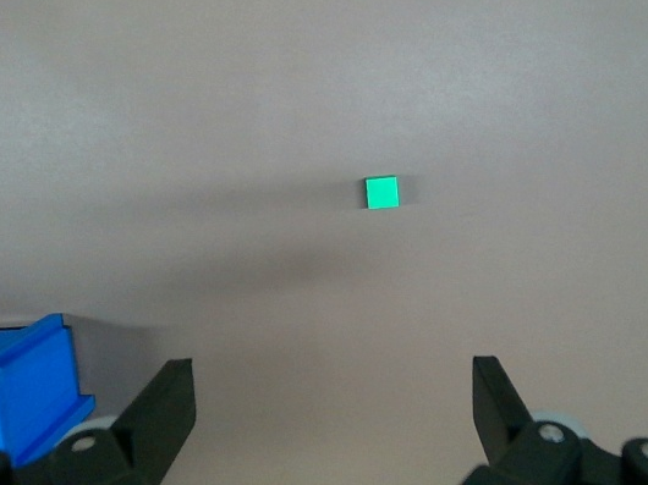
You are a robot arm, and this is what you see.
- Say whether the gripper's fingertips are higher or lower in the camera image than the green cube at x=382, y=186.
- lower
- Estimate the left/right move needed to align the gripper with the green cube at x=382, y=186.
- right by 35 millimetres
